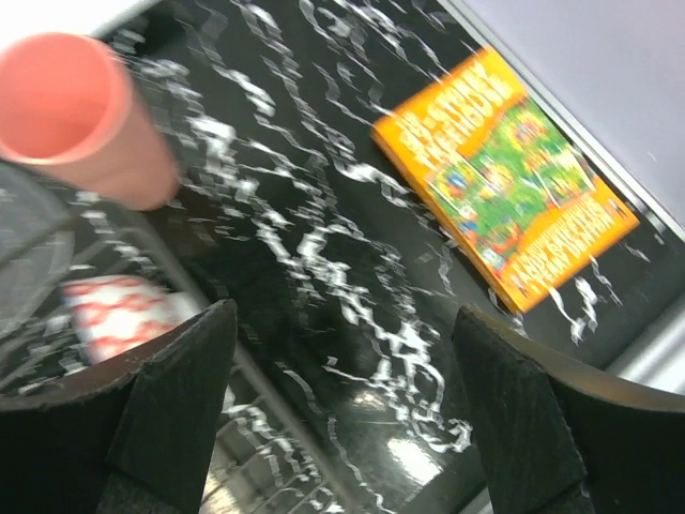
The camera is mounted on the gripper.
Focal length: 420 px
If the yellow book is going to bump into the pink plastic cup by moving sideways, it has to move which way in the picture, left or right?
=> Left
Would moving the pink plastic cup rightward in the camera view bring it horizontally closer to the yellow book?
=> Yes
In a coordinate system for this image where y increases upward, would the yellow book get a lower y value than the pink plastic cup?
=> Yes
